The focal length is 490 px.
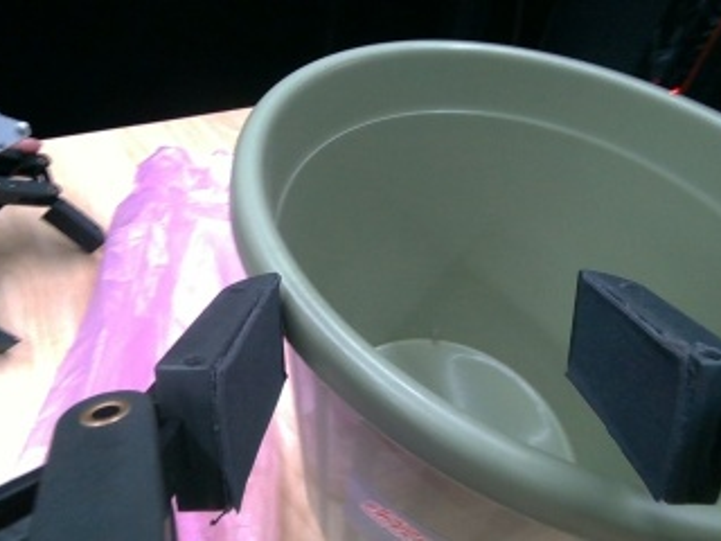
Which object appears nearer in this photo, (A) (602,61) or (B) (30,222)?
(B) (30,222)

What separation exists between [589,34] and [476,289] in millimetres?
1399

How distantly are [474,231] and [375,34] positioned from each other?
1.283m

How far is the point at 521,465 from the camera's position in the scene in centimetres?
8.5

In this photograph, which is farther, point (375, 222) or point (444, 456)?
point (375, 222)

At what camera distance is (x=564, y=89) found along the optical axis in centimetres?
23.9

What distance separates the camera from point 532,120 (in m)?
0.248

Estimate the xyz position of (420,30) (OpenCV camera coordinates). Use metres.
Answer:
(0.170, -0.678, 1.372)

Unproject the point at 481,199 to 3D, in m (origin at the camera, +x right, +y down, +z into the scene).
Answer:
(0.065, -0.038, 0.262)

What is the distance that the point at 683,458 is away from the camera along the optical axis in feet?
0.221

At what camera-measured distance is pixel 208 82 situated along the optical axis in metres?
1.209

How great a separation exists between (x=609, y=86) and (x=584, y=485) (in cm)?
21.2

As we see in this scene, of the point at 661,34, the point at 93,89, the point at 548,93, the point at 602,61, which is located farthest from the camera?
the point at 661,34

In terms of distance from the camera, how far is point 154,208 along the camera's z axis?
341 mm

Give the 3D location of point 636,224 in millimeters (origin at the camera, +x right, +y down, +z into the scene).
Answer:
(141, -24, 242)

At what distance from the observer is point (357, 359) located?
0.096 metres

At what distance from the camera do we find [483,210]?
26.4 cm

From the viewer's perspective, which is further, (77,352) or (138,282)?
(138,282)

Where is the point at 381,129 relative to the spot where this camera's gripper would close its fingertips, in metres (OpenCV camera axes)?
(-0.005, -0.073, 0.120)

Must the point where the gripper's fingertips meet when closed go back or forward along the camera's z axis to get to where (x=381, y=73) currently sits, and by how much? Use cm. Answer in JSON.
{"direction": "forward", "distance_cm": 10.8}

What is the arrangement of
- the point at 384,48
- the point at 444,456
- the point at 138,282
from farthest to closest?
the point at 138,282 > the point at 384,48 > the point at 444,456

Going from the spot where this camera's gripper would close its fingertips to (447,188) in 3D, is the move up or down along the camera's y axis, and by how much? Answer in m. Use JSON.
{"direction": "up", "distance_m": 0.050}

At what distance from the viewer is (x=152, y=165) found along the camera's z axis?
15.18 inches

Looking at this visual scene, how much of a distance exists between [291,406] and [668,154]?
0.811 feet

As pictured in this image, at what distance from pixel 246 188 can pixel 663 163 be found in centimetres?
20.3

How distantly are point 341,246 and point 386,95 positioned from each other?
7.3 cm

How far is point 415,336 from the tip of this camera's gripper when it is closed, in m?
0.175
